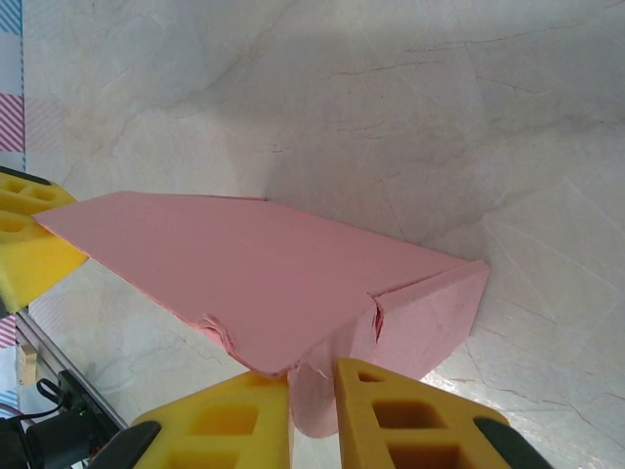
Please tell me the depth of the surface at 247,401 as seen from the camera. Tell me briefly.
The camera is 71 mm from the surface at 247,401.
Checking: how far is the box at pixel 254,274 from my camera right now? Tell me briefly.
The depth is 117 mm.
Say which is more distant from the camera: the surface at 62,290 or the surface at 26,343. Tell me briefly.
The surface at 26,343 is more distant.
distance the surface at 26,343 and the box at pixel 254,274
Tell me briefly.
roughly 724 mm
